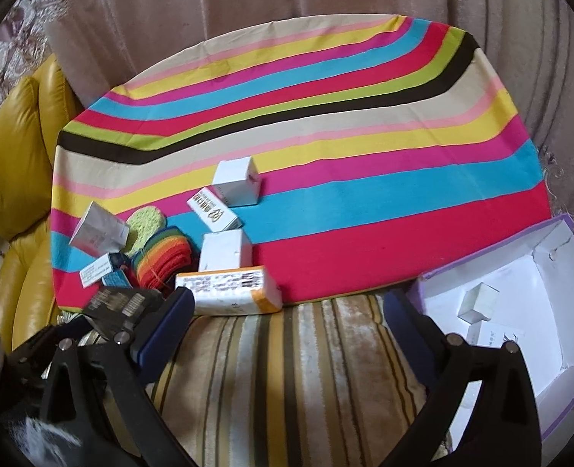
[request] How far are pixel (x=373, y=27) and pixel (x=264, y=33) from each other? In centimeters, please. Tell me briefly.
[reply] Somewhere around 28.7 centimetres.
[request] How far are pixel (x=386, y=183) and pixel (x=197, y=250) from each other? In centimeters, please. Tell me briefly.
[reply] Somewhere around 22.7 centimetres.
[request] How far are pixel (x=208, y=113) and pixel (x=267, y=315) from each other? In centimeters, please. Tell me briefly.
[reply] Somewhere around 45.9 centimetres.
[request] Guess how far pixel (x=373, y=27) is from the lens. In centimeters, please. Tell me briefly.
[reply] Depth: 39.6 centimetres.
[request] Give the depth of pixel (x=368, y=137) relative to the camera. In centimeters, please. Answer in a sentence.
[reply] I'd estimate 30.1 centimetres.
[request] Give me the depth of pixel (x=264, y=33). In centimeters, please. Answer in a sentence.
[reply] The camera is 43.1 centimetres from pixel (x=264, y=33).
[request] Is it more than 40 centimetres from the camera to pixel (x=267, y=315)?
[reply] No
